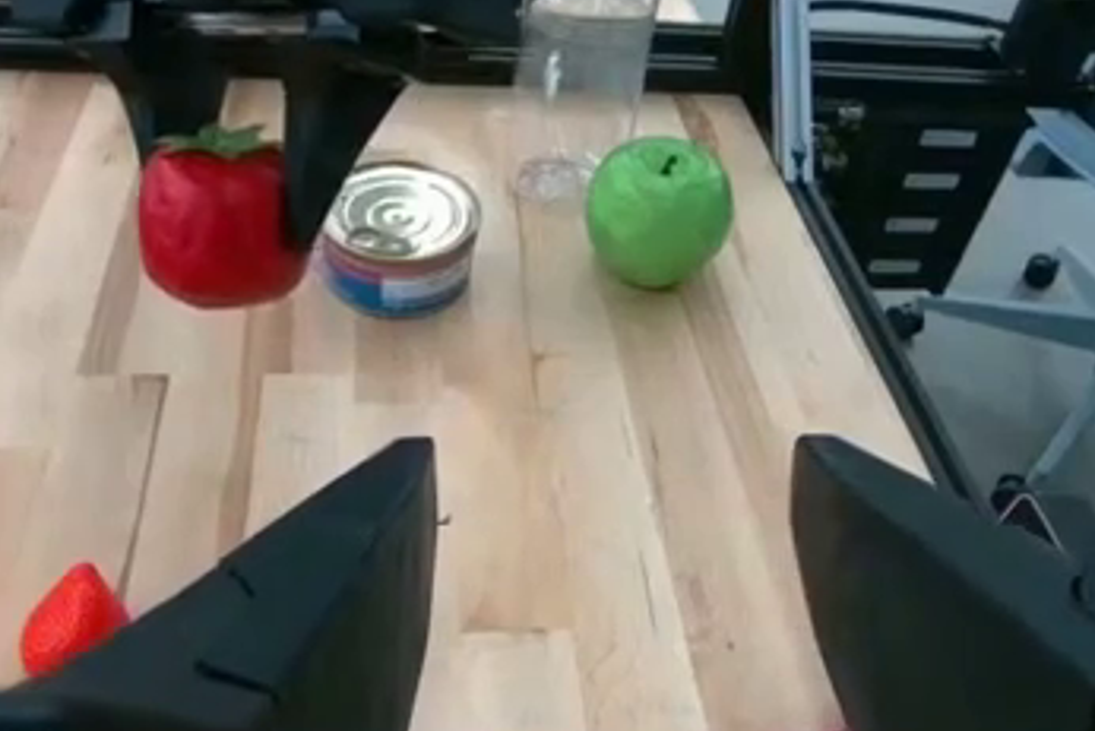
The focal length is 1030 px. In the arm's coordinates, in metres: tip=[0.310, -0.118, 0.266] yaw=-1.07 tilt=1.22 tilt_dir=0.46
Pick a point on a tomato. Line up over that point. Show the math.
Tomato: at (223, 223)
Spot straight below the gripper: below the picture
Error right in the picture ≈ -0.100 m
Error up in the picture ≈ 0.207 m
Picture right, in the arm's axes = (cos(yaw), sin(yaw)) = (cos(-1.07), sin(-1.07)) = (0.480, -0.877)
Picture up, in the arm's axes = (-sin(yaw), cos(yaw)) = (0.877, 0.480)
Move = error right · picture right + error up · picture up = -0.100 · (0.480, -0.877) + 0.207 · (0.877, 0.480) = (0.134, 0.187) m
Goal = tip + move = (0.310, -0.118) + (0.134, 0.187) = (0.444, 0.069) m
Length of the move = √(0.134² + 0.187²) = 0.230 m
Lined up before the move (within 0.02 m)? 0.230 ≥ 0.02, so no
